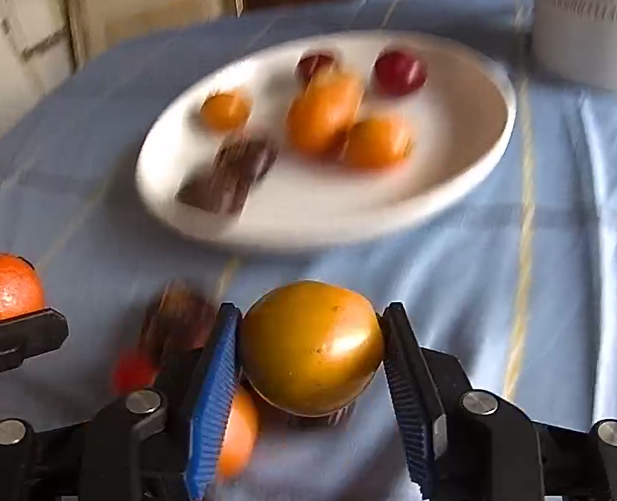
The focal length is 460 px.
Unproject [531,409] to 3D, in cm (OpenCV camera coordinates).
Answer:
(9.0, 6.8, 16.5)

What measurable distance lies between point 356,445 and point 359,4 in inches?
21.39

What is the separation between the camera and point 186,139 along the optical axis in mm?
340

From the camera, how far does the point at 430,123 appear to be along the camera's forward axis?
308mm

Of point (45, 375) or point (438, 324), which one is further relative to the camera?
point (45, 375)

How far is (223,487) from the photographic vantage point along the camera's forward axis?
171 millimetres

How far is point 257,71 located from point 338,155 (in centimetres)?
14.1

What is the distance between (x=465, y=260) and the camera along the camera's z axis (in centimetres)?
22.7

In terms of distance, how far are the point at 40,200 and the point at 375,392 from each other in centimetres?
33.9

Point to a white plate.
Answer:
(386, 207)

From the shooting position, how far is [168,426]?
7.6 centimetres

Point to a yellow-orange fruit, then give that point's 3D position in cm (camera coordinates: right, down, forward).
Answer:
(310, 348), at (0.0, 2.3, 10.7)

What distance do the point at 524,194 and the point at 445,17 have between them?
1.013 feet

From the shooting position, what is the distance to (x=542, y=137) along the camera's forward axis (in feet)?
0.924

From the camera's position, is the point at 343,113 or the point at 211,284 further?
the point at 343,113

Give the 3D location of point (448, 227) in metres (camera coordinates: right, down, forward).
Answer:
(0.077, -0.012, 0.245)

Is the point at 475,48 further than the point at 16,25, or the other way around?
the point at 16,25

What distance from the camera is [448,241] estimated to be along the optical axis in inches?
9.35

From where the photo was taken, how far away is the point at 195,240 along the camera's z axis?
0.282 meters
